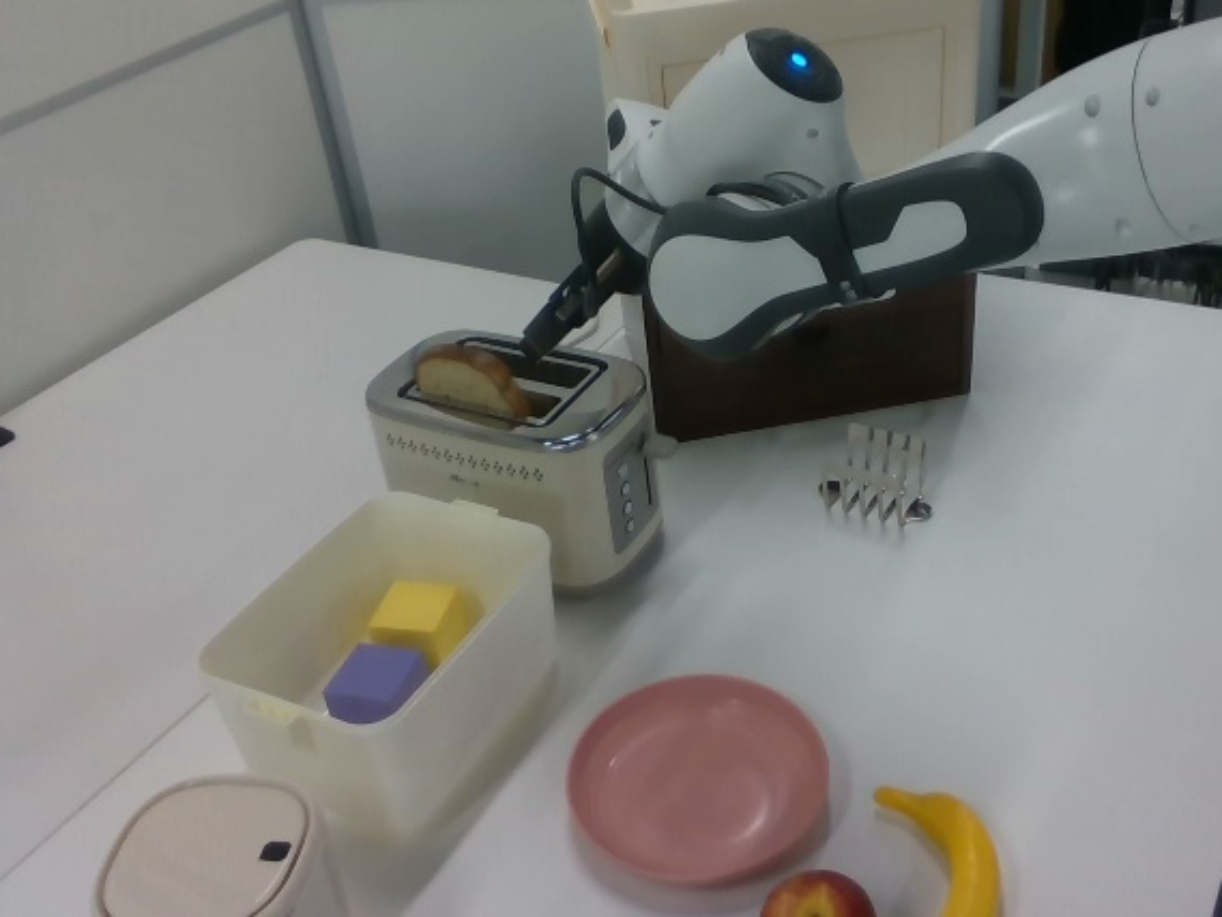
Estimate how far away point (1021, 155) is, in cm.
67.6
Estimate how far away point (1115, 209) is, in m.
0.670
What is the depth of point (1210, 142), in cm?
62.7
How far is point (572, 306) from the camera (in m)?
0.980
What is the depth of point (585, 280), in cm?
97.8
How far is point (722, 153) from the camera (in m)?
0.844
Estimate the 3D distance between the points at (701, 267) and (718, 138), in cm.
11.0
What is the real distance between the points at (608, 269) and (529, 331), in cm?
9.2
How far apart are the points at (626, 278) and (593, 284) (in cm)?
2.8
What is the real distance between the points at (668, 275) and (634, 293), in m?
0.192
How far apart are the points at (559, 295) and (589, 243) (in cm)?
6.7
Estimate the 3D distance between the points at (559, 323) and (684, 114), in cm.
19.8
